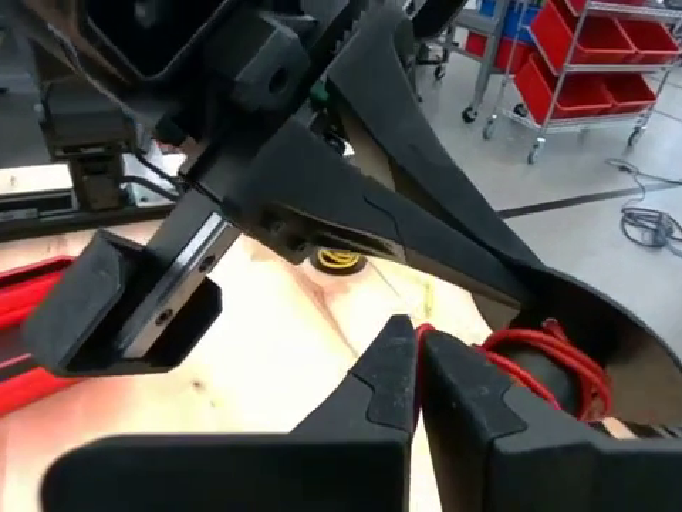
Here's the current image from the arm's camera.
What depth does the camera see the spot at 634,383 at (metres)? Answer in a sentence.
The range from the camera to the spot at 634,383 is 0.11 meters.
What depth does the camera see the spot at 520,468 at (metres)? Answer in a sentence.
The range from the camera to the spot at 520,468 is 0.05 meters.
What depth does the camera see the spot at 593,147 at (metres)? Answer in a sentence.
The range from the camera to the spot at 593,147 is 3.18 meters.
